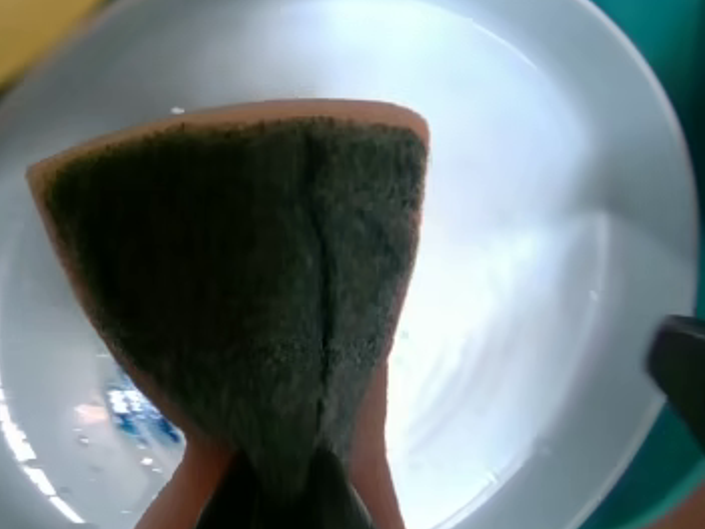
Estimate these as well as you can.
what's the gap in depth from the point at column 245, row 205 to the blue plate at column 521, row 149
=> 7.7 cm.
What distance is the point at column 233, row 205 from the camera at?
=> 8.7 cm.
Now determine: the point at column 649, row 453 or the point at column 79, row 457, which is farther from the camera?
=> The point at column 649, row 453.
